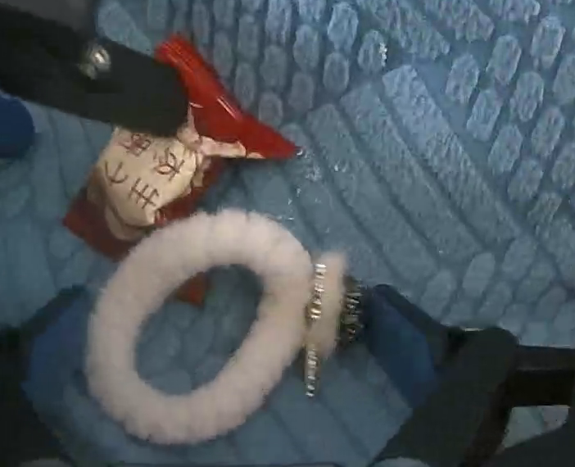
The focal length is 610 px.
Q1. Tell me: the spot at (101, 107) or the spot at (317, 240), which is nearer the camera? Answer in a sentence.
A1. The spot at (101, 107) is closest.

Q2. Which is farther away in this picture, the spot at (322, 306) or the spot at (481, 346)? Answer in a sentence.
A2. The spot at (322, 306) is further.

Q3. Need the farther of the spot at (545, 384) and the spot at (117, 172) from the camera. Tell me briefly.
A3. Farther: the spot at (117, 172)

